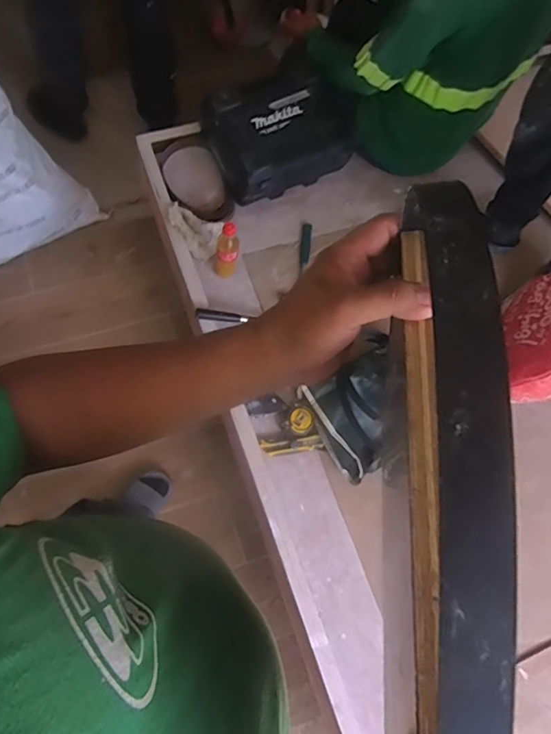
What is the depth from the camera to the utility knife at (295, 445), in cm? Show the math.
Edge pixels: (260, 448), (323, 443)
Physical size parallel to the image plane: about 14.3 cm
Size in pixels = sqrt((323 - 260)^2 + (448 - 443)^2) = 63 px
Focal length: about 490 px
Depth = focal length * physical size / size in pixels = 490 * 14.3 / 63 = 111.2 cm
